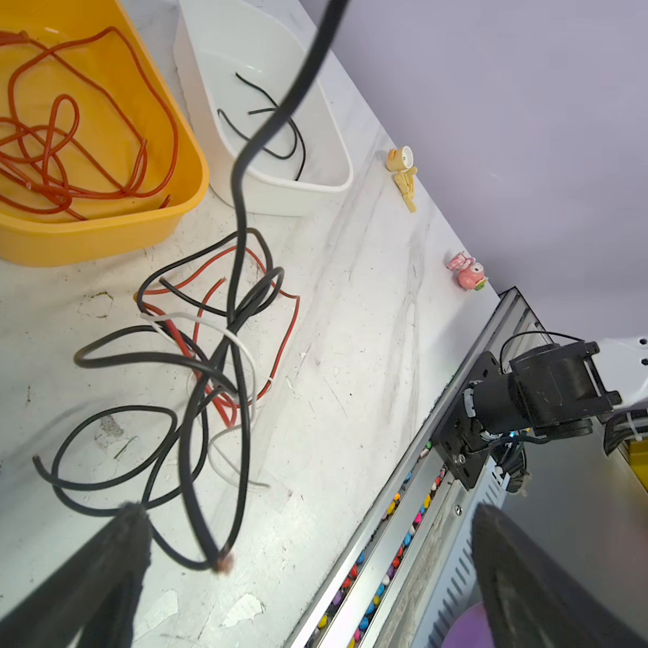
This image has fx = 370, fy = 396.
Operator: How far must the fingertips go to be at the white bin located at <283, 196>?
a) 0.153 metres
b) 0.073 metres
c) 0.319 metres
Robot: c)
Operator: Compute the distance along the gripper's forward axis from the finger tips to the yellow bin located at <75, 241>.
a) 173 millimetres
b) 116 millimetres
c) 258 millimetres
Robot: a)
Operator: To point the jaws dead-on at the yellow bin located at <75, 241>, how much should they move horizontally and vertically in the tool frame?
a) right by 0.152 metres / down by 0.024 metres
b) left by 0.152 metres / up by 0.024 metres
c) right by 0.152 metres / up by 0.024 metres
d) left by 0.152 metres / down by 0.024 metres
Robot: b)
